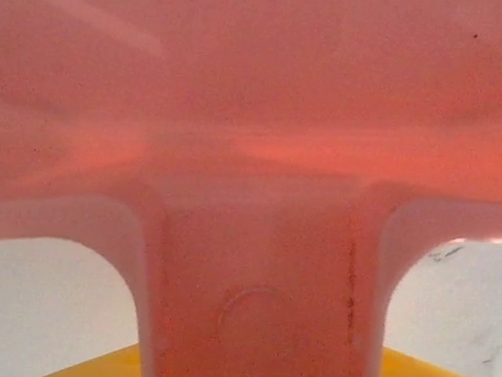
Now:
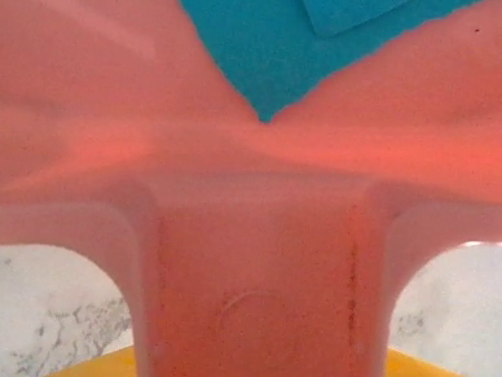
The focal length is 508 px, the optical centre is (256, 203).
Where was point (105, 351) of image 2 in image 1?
out of view
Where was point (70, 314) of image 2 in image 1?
out of view
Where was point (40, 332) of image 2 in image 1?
out of view
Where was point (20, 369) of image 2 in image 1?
out of view
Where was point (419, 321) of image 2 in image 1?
out of view
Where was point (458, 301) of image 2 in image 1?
out of view
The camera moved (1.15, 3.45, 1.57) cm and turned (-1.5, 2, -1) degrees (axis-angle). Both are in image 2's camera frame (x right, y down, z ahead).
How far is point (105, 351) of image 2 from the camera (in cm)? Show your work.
Same point in image 1: out of view, so can't triangulate
Estimated depth ≈ 11.9 cm
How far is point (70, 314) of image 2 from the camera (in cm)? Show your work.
Same point in image 1: out of view, so can't triangulate
Estimated depth ≈ 11.4 cm
